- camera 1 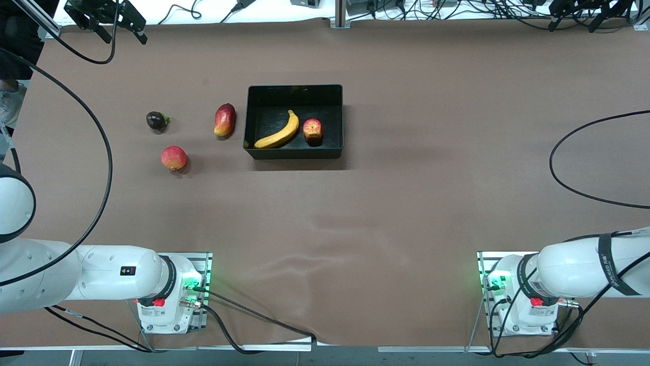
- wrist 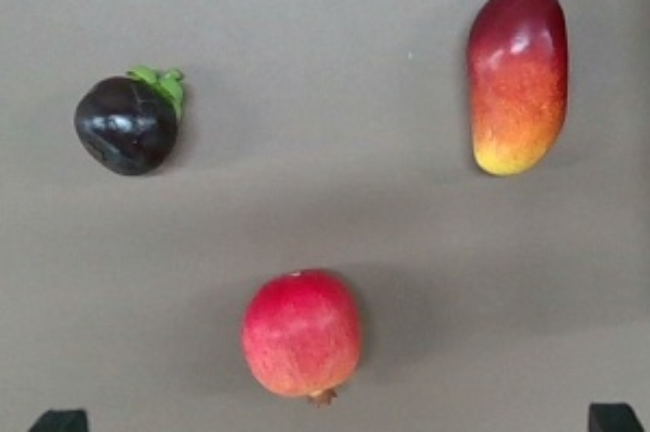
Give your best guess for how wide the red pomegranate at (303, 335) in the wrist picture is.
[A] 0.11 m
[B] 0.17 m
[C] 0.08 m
[C]
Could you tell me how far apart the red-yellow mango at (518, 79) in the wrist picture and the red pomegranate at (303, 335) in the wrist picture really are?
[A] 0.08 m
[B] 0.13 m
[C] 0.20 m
[C]
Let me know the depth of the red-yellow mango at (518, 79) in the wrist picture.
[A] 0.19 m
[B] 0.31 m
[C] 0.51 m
[C]
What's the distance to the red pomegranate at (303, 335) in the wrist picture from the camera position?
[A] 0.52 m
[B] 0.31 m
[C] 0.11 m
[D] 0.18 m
[A]
